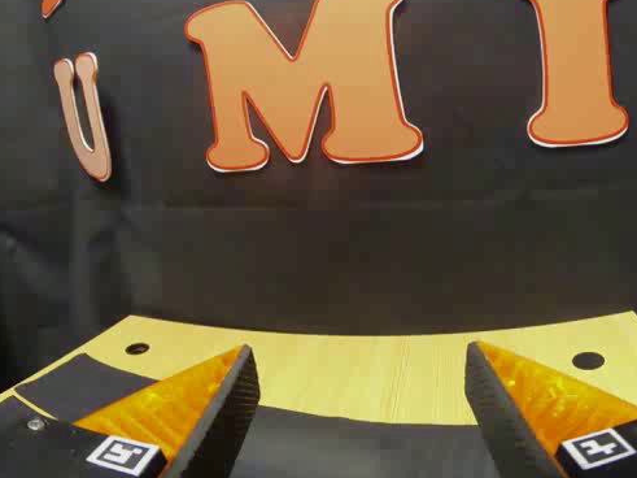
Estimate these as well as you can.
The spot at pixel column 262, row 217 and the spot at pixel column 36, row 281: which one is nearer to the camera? The spot at pixel column 262, row 217.
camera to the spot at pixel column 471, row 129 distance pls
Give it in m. 0.540 m.
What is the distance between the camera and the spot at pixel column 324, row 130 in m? 0.591 m.
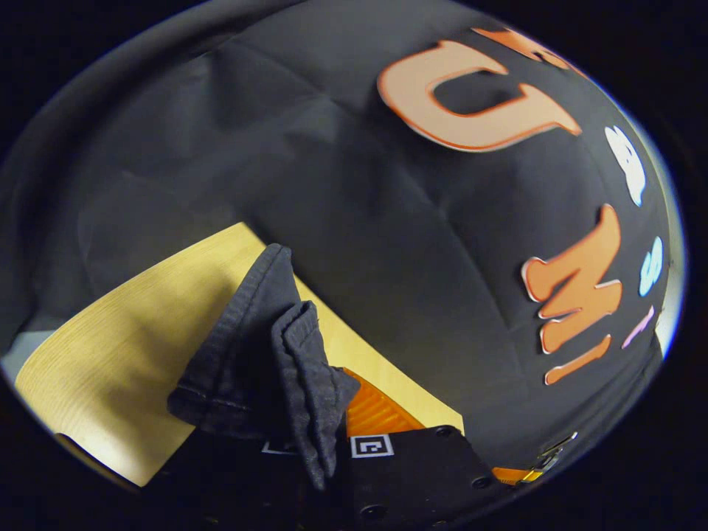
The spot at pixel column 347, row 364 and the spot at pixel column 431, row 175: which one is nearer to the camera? The spot at pixel column 431, row 175.
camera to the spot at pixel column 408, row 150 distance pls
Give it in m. 0.355 m.
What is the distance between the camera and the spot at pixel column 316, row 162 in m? 0.412 m.
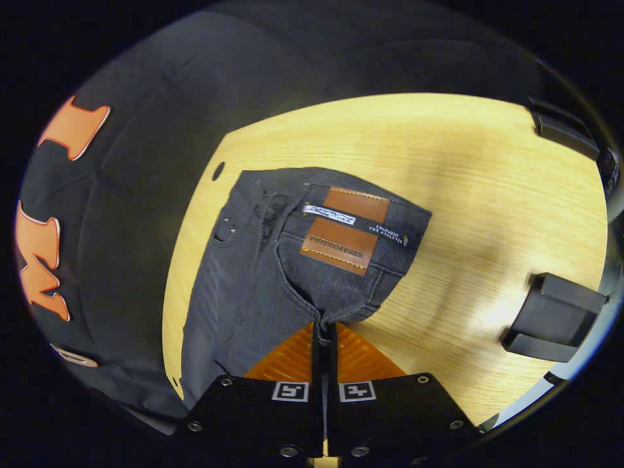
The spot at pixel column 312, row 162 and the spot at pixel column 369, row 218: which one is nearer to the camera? The spot at pixel column 369, row 218.
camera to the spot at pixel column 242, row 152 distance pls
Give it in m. 0.375 m.
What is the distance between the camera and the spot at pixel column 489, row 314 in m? 0.089 m.
